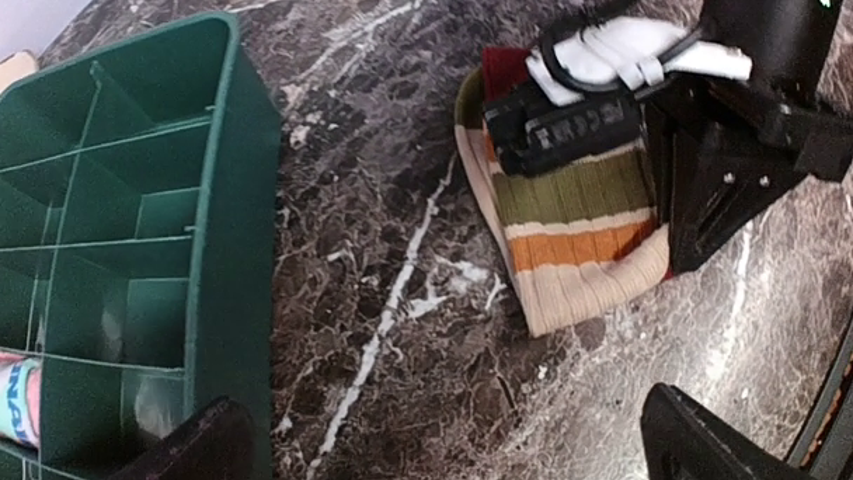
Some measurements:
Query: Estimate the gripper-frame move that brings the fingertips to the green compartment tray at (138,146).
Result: left: 170 millimetres, up: 5 millimetres, forward: 155 millimetres
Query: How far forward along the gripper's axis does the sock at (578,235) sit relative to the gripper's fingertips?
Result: 132 millimetres
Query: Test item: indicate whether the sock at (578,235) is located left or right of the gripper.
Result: right
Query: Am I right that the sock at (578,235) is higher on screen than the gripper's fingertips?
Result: yes
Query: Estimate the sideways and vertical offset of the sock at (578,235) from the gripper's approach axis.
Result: right: 66 millimetres, down: 33 millimetres
